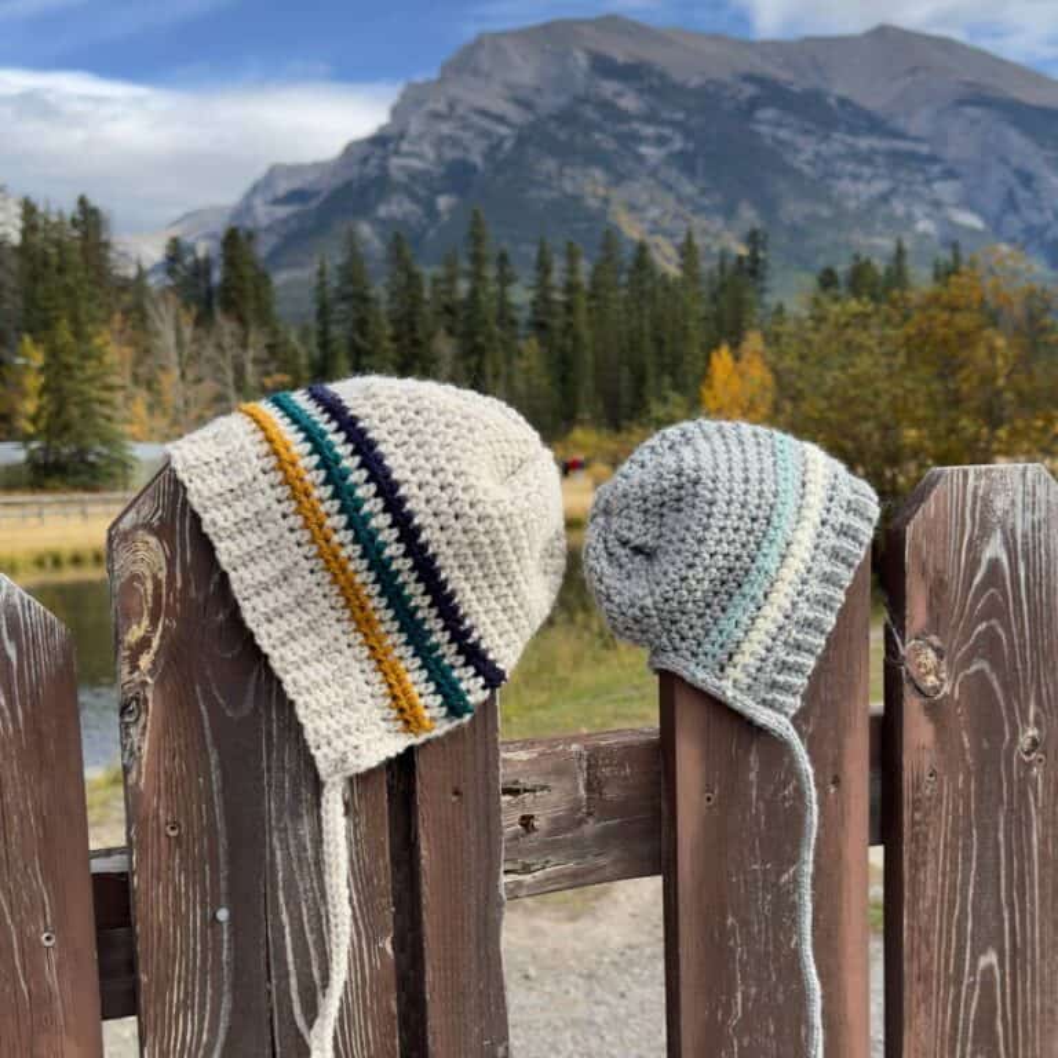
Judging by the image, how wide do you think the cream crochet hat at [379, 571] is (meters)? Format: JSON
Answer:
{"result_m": 0.180}
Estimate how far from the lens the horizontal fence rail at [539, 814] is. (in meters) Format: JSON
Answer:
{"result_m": 0.933}
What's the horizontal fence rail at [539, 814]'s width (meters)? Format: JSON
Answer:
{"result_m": 0.090}
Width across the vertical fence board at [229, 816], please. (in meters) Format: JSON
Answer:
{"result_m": 0.137}
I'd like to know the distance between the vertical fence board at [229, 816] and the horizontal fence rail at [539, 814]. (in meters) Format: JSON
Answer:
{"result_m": 0.183}
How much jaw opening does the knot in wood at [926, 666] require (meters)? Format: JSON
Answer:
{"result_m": 0.023}
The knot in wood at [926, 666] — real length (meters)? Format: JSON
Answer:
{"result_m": 0.037}
